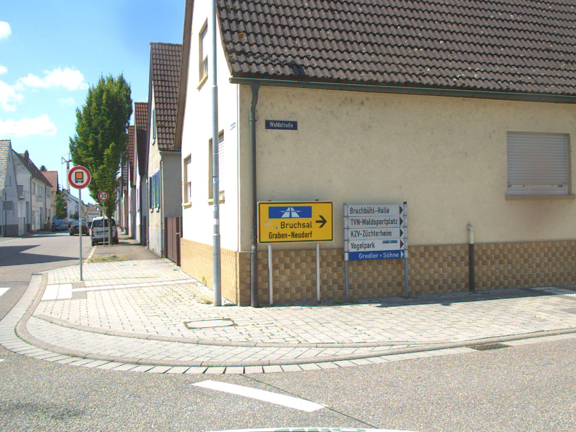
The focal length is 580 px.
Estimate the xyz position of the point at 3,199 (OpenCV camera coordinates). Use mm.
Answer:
(-27609, -1516, 56426)

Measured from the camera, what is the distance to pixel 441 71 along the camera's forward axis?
11.4 meters

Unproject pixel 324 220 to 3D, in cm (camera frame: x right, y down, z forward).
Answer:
(65, 7, 1034)

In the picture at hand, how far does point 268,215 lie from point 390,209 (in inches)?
95.9

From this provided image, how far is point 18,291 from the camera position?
13.8 metres

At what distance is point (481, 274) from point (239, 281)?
16.2 ft

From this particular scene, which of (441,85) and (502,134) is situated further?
(502,134)

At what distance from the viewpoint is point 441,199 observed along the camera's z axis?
1138 cm

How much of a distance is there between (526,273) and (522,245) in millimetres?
561

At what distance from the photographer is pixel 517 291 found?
11.4 metres

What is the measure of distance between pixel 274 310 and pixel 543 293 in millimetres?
5324

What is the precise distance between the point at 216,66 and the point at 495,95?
5.45 meters

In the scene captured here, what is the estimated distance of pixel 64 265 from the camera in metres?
21.4

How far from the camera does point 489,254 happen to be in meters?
11.7

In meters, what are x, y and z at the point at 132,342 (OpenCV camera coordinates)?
(-2.04, 1.58, 7.63)

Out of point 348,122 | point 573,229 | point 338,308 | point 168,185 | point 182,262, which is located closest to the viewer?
point 338,308

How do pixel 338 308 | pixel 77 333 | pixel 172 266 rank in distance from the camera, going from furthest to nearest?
pixel 172 266 → pixel 338 308 → pixel 77 333

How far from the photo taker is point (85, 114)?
114ft

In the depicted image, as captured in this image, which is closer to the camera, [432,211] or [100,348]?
[100,348]

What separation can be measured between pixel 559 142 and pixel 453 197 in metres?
2.97

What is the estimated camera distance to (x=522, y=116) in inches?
473

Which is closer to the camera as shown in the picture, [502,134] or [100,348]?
[100,348]

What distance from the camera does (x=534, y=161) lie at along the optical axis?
12.2m
